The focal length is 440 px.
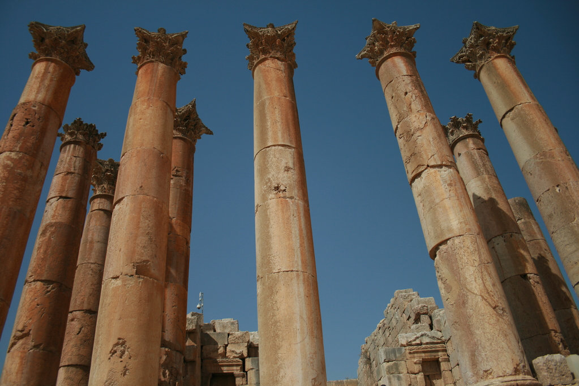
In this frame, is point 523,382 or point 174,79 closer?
point 523,382

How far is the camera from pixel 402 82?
1271cm

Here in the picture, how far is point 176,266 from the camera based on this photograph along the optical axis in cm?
1328

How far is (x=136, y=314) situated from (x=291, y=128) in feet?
19.0

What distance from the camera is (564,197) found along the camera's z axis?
11.4 metres

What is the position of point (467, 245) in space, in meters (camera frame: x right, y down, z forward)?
(3.69, 1.09, 9.20)

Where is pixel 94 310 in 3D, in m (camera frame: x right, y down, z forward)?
(-6.21, 3.73, 14.09)

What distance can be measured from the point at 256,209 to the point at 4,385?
25.2 ft

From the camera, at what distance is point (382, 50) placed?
1389 centimetres

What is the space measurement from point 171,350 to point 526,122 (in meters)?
11.8

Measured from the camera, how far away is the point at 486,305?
8352mm

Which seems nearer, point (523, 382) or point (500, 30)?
point (523, 382)

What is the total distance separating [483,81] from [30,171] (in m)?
13.7

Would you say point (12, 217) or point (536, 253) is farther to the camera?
point (536, 253)

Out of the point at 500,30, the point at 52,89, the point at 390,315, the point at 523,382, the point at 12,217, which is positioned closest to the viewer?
the point at 523,382

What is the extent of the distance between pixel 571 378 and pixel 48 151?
13.1 meters

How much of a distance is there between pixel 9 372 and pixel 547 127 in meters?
15.7

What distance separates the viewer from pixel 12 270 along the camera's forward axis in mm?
9750

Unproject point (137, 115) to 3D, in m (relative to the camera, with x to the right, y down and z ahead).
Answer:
(-3.91, -1.98, 11.37)

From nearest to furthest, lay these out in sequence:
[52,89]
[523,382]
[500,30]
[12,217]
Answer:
[523,382] → [12,217] → [52,89] → [500,30]

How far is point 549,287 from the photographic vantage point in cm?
1552

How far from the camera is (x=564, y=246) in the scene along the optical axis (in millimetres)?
11328

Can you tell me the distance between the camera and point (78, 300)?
46.1ft
